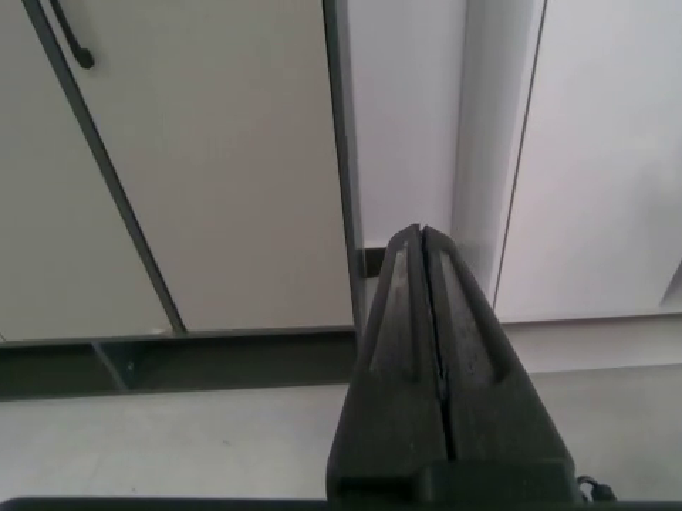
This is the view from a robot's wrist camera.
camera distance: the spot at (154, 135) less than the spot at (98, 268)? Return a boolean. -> True
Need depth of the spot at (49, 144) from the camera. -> About 0.468 m.
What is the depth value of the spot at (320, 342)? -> About 0.708 m.
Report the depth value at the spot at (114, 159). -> About 0.476 m.
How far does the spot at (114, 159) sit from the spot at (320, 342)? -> About 0.375 m.
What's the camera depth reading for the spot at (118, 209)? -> About 0.509 m.
